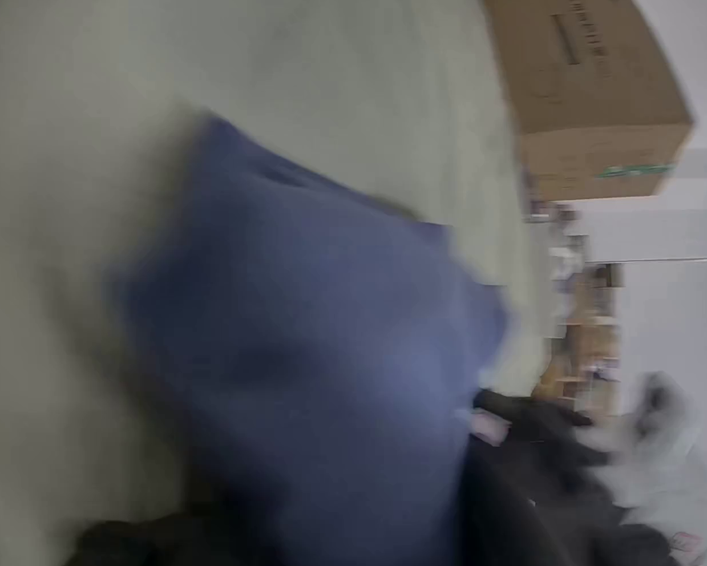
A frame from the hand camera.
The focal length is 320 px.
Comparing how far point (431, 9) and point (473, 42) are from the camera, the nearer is point (431, 9).
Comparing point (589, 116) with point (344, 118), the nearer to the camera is point (344, 118).
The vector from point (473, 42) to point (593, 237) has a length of 2.840 m.
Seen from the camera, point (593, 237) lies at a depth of 2.388 m.
